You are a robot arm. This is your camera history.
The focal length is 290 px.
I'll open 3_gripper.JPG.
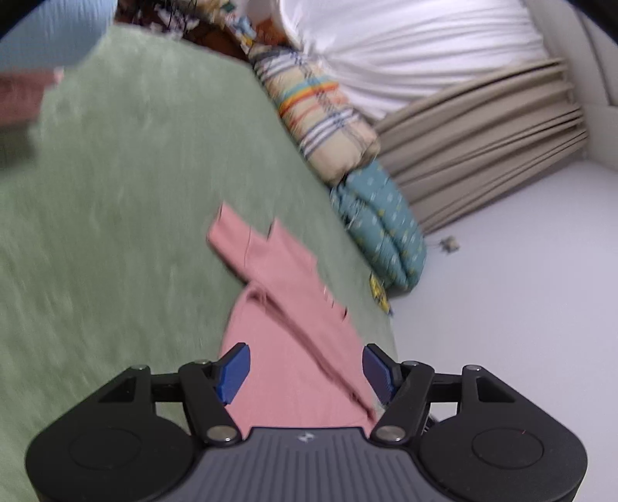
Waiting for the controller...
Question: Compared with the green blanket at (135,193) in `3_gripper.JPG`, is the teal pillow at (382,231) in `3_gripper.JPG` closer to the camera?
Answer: nope

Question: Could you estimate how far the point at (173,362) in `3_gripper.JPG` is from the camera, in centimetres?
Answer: 21.9

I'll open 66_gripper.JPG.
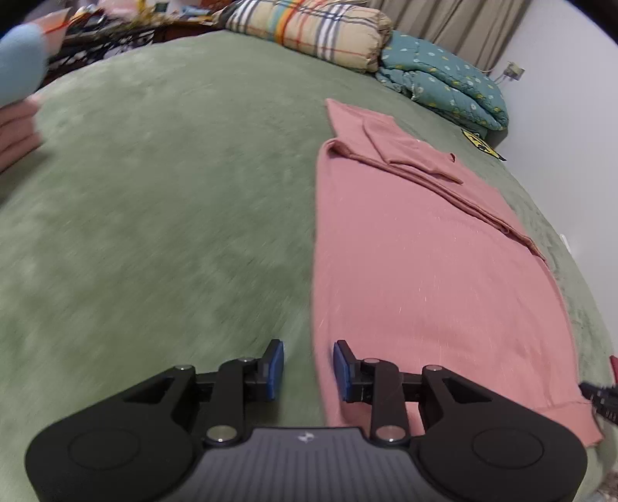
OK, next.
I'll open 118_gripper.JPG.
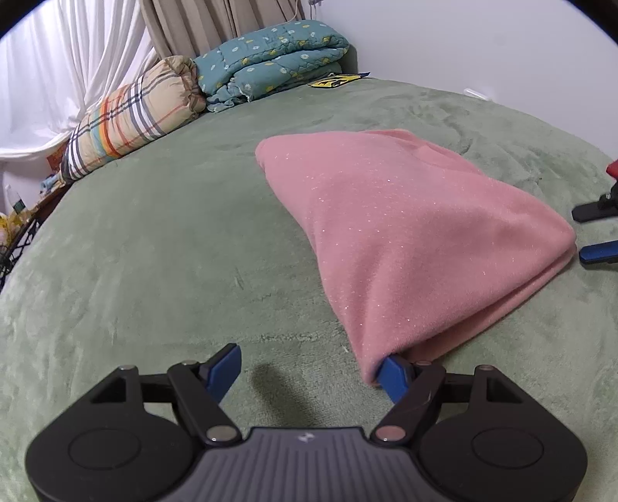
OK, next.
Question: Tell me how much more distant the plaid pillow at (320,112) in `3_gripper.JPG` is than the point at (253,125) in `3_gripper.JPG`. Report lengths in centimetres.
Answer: 41.4

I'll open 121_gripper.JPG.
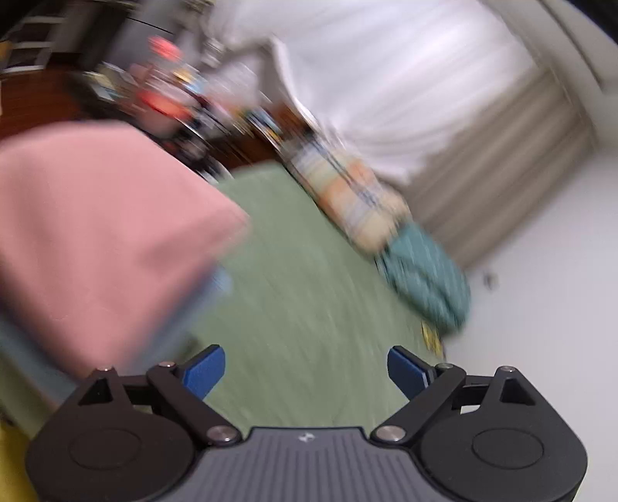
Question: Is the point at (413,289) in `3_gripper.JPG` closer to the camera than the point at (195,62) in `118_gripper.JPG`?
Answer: nope

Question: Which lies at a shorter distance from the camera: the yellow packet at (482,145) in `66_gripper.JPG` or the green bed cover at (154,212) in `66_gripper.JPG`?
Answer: green bed cover

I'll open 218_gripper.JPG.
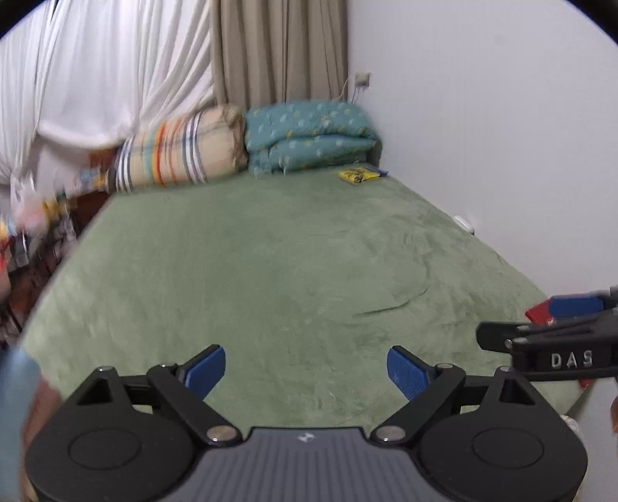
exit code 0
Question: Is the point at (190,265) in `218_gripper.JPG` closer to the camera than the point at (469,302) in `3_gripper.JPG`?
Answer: yep

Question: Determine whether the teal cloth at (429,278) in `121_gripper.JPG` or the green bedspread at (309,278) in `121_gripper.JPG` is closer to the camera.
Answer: green bedspread

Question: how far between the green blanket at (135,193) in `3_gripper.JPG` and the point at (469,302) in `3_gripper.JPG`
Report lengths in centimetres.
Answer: 144.7

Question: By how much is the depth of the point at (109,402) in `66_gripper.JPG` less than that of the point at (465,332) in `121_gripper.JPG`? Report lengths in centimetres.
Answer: 149.7

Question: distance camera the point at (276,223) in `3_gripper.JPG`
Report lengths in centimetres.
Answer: 52.9

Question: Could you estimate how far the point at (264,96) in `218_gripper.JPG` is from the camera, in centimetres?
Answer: 151.3

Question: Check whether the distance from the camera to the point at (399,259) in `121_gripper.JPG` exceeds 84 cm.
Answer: yep

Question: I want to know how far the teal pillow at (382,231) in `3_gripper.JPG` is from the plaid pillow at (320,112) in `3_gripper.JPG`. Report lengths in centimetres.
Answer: 64.8

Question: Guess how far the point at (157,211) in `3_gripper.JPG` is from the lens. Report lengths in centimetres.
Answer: 27.3

